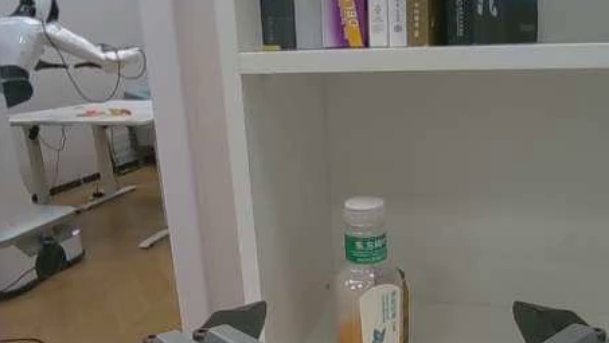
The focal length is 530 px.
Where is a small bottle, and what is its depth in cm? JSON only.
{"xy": [369, 284], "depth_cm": 50.2}
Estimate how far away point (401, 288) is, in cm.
51.6
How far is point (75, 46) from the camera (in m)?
2.74
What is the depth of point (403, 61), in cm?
41.5
